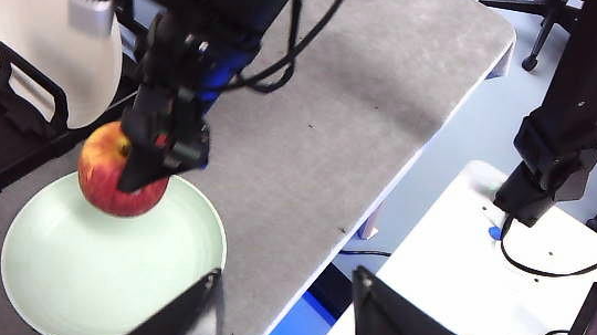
1. Which way is the apple near (x=105, y=178) from the gripper, left or right?
Left
2. Which way is the plate near (x=110, y=272) from the gripper, left or right?
Left
3. How far is the apple near (x=105, y=178) from where the picture was taken? No need to be exact. Spell it out.
Forty centimetres
4. The plate near (x=110, y=272) — how far ahead of the fingertips along the approach axis? No need to be exact. Spell it out.
Thirty-two centimetres
